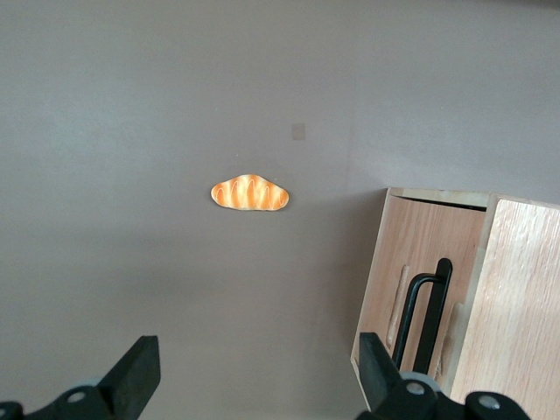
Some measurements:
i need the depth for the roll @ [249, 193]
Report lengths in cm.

58.5

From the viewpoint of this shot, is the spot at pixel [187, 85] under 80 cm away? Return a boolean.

true

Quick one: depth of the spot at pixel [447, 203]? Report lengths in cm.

40.6

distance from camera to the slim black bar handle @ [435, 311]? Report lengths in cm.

37.3

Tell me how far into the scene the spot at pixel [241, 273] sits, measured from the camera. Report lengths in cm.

63.5

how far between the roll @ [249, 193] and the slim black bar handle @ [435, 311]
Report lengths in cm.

34.1

